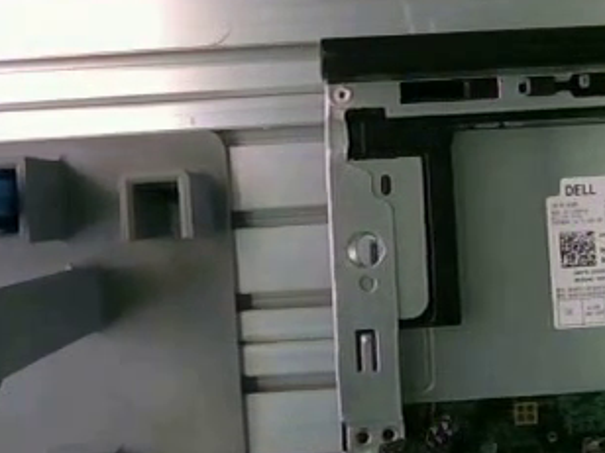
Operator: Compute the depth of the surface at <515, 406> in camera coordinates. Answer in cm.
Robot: It's roughly 35.1 cm from the lens.
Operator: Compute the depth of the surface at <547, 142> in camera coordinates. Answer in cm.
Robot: It's roughly 21.3 cm from the lens.
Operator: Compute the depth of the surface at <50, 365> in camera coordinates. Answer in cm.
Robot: It's roughly 38.3 cm from the lens.
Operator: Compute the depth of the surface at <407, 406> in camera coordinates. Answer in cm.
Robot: It's roughly 22.0 cm from the lens.
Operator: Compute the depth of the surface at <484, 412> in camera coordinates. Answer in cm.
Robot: It's roughly 35.6 cm from the lens.
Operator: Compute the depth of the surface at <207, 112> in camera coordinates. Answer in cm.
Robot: It's roughly 37.9 cm from the lens.
